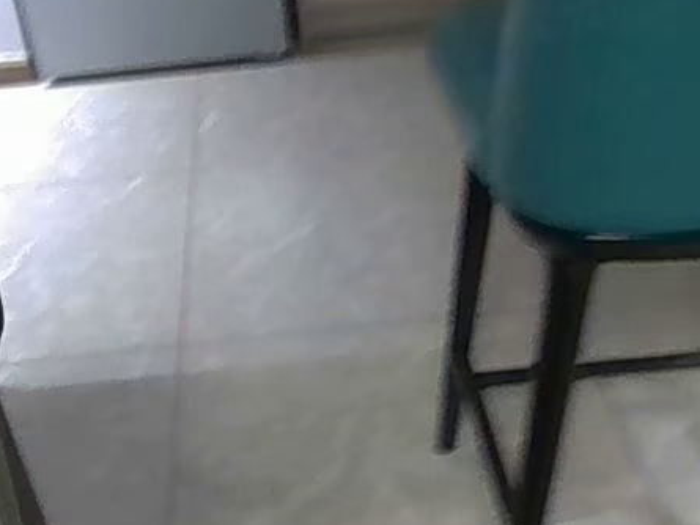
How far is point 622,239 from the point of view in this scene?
28.32 inches

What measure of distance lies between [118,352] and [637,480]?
2.528ft

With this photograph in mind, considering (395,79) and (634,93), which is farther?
(395,79)

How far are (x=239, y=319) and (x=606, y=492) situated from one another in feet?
2.059

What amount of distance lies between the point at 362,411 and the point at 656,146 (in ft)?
2.616

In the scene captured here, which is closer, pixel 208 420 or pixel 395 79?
pixel 208 420

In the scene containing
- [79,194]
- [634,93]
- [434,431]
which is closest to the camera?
[634,93]

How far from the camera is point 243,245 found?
175.6 cm

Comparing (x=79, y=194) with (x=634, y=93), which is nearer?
(x=634, y=93)

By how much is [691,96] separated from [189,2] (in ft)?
6.225

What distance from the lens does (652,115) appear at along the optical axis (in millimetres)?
640

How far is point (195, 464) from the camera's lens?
1.312m

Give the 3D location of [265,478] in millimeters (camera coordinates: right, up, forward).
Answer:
(-112, -278, 1288)

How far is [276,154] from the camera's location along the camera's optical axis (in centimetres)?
203.2

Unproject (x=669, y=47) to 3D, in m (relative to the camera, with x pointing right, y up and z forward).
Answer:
(0.186, 0.125, 0.607)

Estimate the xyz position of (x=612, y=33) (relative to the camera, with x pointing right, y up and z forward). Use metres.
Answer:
(0.152, 0.133, 0.606)

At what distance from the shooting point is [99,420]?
1395 millimetres

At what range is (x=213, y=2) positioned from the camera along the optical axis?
93.50 inches

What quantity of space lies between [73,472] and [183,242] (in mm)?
563

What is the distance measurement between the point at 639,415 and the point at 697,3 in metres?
0.850

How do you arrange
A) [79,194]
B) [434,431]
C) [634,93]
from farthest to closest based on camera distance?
[79,194] > [434,431] > [634,93]

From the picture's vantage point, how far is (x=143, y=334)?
5.118 feet

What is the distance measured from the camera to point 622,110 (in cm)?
64.0
